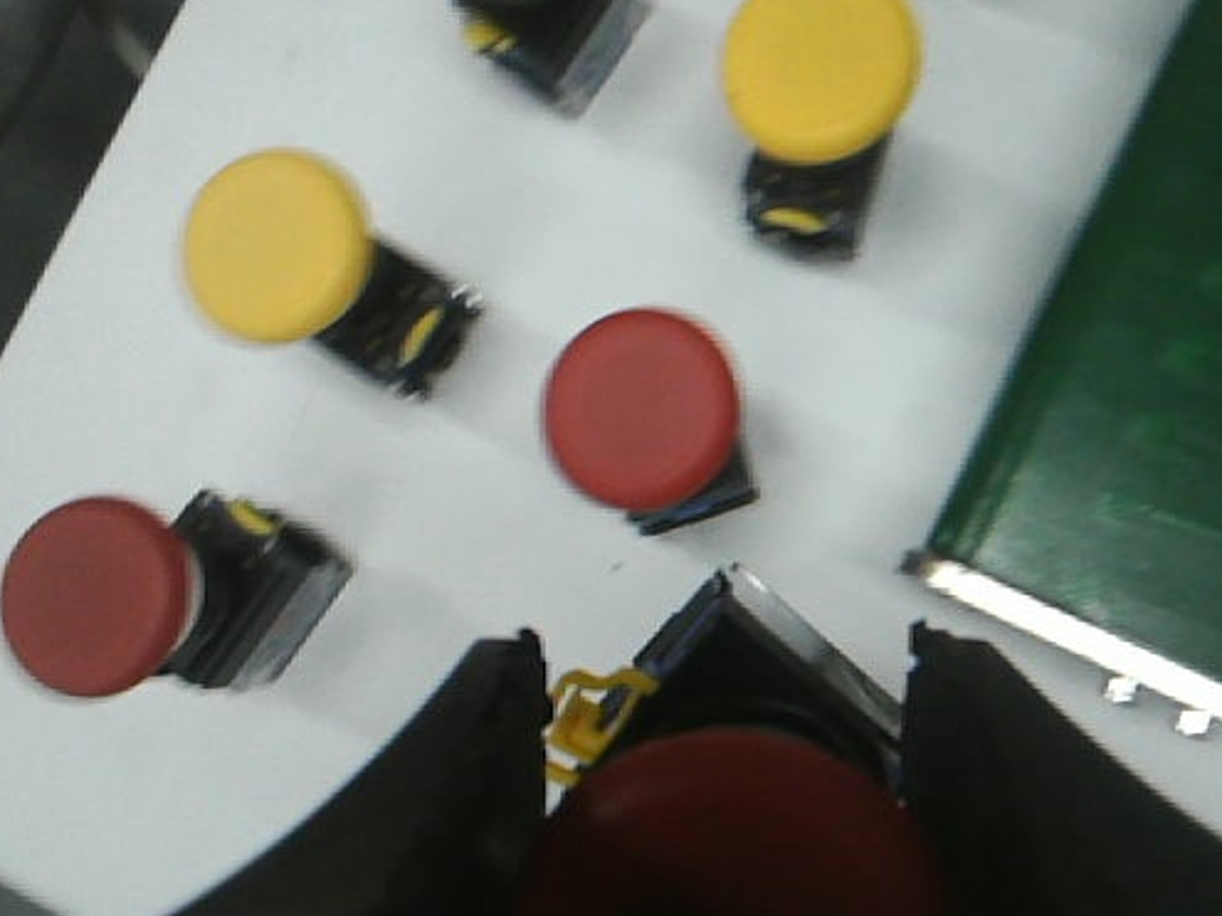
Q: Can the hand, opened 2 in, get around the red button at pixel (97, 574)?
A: yes
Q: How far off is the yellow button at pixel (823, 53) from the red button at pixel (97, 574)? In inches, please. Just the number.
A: 7
